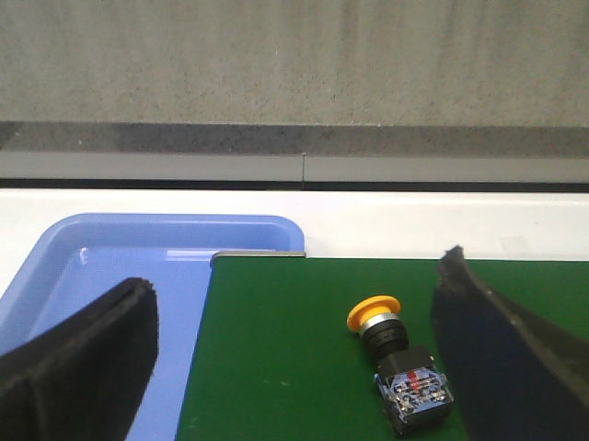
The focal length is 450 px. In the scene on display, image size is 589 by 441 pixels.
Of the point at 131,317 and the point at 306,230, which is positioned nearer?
the point at 131,317

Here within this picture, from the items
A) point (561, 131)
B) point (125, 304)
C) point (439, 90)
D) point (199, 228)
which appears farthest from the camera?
point (439, 90)

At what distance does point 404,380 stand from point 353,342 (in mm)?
52

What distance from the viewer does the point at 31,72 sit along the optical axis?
0.59 meters

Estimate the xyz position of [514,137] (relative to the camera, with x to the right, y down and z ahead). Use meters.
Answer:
(0.243, -0.070, 0.504)

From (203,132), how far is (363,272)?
9.76 inches

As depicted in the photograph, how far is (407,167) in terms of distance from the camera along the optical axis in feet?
1.77

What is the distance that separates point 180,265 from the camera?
459mm

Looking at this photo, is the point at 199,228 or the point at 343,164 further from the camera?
the point at 343,164

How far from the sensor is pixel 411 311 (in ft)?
1.10

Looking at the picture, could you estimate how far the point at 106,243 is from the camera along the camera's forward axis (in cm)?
47.2

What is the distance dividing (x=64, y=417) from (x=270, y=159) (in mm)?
467

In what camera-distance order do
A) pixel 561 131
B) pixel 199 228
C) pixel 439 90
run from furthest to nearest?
pixel 439 90, pixel 561 131, pixel 199 228

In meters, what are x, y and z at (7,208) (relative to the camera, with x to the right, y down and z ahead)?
(-0.332, 0.009, 0.526)

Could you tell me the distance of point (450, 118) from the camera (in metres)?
0.51

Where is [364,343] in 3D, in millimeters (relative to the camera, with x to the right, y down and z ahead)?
(47, 96, 304)

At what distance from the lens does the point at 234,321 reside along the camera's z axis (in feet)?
1.08

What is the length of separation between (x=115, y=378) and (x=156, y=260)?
394mm

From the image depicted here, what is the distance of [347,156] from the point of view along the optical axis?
530mm

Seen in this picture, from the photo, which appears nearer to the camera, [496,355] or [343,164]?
[496,355]

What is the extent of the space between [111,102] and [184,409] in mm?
379

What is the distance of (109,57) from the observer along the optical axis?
593 mm
